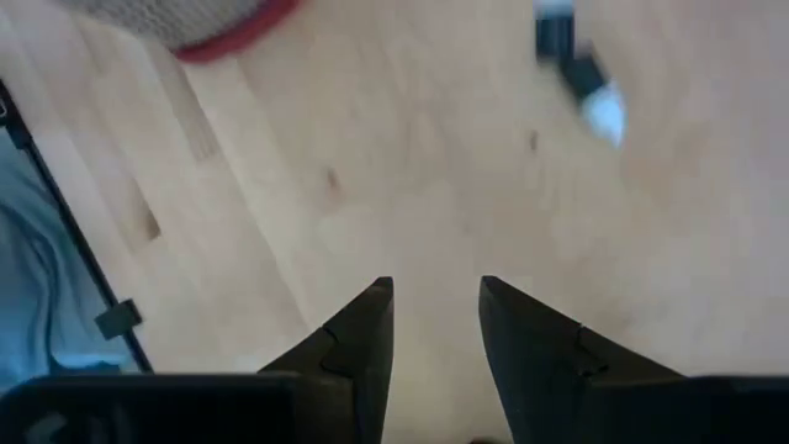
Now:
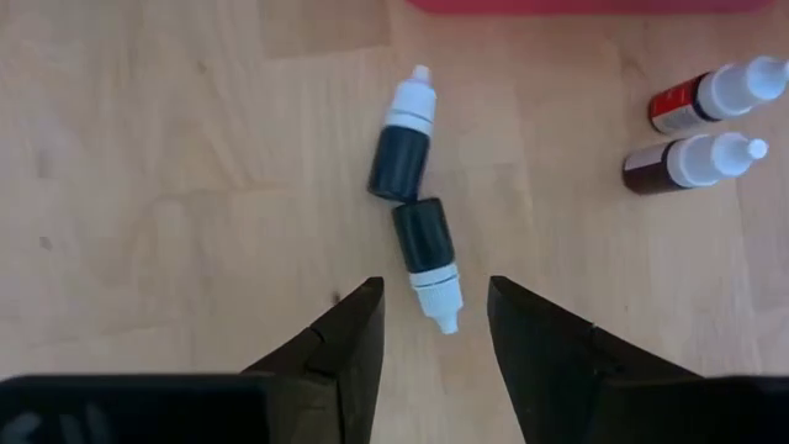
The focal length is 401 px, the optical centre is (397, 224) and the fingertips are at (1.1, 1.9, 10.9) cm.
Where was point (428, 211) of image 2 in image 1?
[583, 65]
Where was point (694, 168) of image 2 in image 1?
out of view
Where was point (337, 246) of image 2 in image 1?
[524, 104]
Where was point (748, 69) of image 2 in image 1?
out of view
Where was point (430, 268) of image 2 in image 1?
[588, 93]
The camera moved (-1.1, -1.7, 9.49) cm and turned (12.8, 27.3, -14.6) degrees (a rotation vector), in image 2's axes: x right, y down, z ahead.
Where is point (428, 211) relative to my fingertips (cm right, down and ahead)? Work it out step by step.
In image 1: (583, 65)
Lens distortion: small
Corrected for the turn = (583, 65) rotated by (-12.8, -27.3, 14.6) degrees = (395, 194)
Disparity in x = 395 − 428 = -33 px
Pixels from centre = 395 − 397 = -2 px
Depth = (focal length × move right − pixels from centre × move ahead) / disparity = (401 × (-1.1) − (-2) × 9.49) / (-33) = (-441.1 − (-18.98)) / (-33) = -422.12 / (-33) = 12.8 cm
Right of the camera = (x − centre x) × depth / focal length = (428 − 397) × 12.8 / 401 = 1.0 cm
Down from the camera = (y − centre y) × depth / focal length = (211 − 224) × 12.8 / 401 = -0.4 cm
Offset = (right, down, depth) − fingertips = (1.0, -0.4, 12.8) − (1.1, 1.9, 10.9) = (-0.1, -2.3, 1.9) cm
If I closed now, would that point be between the fingertips? no
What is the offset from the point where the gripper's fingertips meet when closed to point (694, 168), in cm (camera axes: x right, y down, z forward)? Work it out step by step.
In image 1: out of view, so can't triangulate
Depth ≈ 13.2 cm
Right of the camera = (x − centre x) × depth / focal length = (694 − 397) × 13.2 / 401 = 9.8 cm
Down from the camera = (y − centre y) × depth / focal length = (168 − 224) × 13.2 / 401 = -1.8 cm
Offset = (right, down, depth) − fingertips = (9.8, -1.8, 13.2) − (1.1, 1.9, 10.9) = (8.7, -3.7, 2.3) cm
If I closed now, would that point be between the fingertips? no
